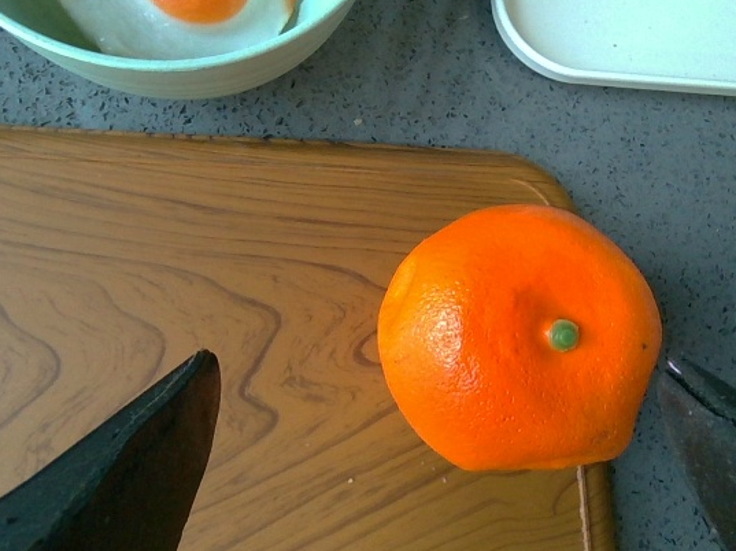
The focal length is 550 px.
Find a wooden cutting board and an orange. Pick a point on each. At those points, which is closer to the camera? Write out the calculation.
Wooden cutting board: pixel (110, 255), depth ~ 17.5 cm
Orange: pixel (518, 322), depth ~ 12.8 cm
Compare the depths: 12.8 < 17.5
Answer: orange
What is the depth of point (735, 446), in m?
0.081
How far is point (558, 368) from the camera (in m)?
0.127
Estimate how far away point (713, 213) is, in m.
0.232
